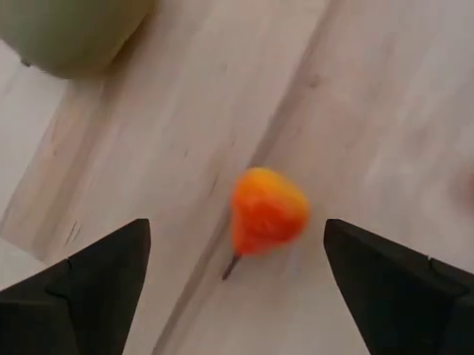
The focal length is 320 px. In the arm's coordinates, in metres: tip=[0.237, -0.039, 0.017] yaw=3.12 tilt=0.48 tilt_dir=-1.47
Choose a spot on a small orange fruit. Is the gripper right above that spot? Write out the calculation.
Small orange fruit: at (266, 209)
Where the gripper would land: (240, 235)
Error right in the picture ≈ 0.009 m
Error up in the picture ≈ 0.009 m
Picture right, in the arm's axes = (cos(yaw), sin(yaw)) = (cos(3.12), sin(3.12)) = (-1.000, 0.022)
Picture up, in the arm's axes = (-sin(yaw), cos(yaw)) = (-0.022, -1.000)
Move = error right × picture right + error up × picture up = 0.009 × (-1.000, 0.022) + 0.009 × (-0.022, -1.000) = (-0.009, -0.009) m
Target = tip + move = (0.237, -0.039) + (-0.009, -0.009) = (0.228, -0.048) m
Distance to move = √((-0.009)² + (-0.009)²) = 0.013 m
Lined up (within 0.02 m)? 0.013 < 0.02, so yes
